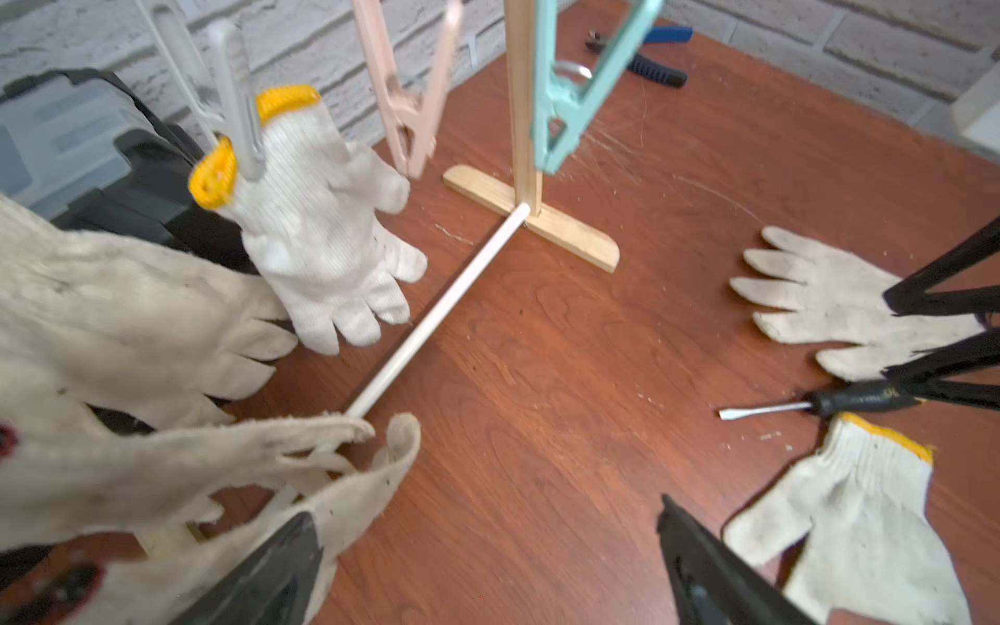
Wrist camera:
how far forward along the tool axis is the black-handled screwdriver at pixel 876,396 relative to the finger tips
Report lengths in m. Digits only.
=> 0.168
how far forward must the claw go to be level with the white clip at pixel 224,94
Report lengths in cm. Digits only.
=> 9.6
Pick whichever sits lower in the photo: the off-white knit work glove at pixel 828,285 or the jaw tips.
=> the jaw tips
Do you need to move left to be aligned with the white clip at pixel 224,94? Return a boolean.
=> true
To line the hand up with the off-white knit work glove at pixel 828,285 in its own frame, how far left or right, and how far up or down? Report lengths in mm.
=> right: 330, down: 36
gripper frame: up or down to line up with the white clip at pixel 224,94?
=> up
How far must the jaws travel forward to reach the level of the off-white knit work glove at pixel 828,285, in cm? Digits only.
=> 26.0
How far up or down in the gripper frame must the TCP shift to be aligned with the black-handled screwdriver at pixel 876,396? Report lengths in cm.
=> down: 9.1
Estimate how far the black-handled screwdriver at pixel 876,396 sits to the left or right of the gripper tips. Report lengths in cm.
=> right: 31.5
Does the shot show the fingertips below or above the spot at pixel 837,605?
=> above
